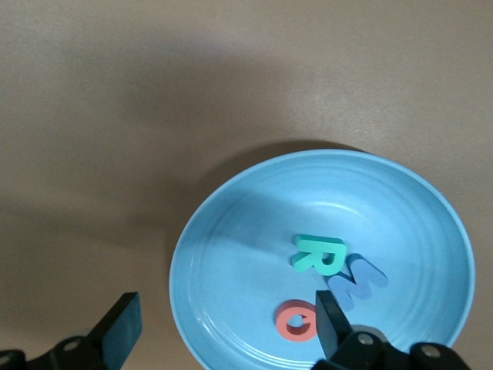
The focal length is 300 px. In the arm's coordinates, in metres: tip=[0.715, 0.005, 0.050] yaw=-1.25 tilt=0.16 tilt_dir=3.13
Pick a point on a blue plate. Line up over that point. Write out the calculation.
Blue plate: at (233, 275)
Spot straight below the gripper: (235, 255)
Gap right in the picture ≈ -0.001 m
Gap up in the picture ≈ -0.016 m
Picture right, in the arm's axes = (cos(yaw), sin(yaw)) = (cos(-1.25), sin(-1.25)) = (0.315, -0.949)
Picture up, in the arm's axes = (-sin(yaw), cos(yaw)) = (0.949, 0.315)
Move = gap right × picture right + gap up × picture up = -0.001 × (0.315, -0.949) + (-0.016) × (0.949, 0.315) = (-0.015, -0.004) m
Target = tip + move = (0.715, 0.005) + (-0.015, -0.004) = (0.700, 0.001) m
Length of the move = √((-0.015)² + (-0.004)²) = 0.016 m
Lined up already (within 0.02 m)? 0.016 < 0.02, so yes
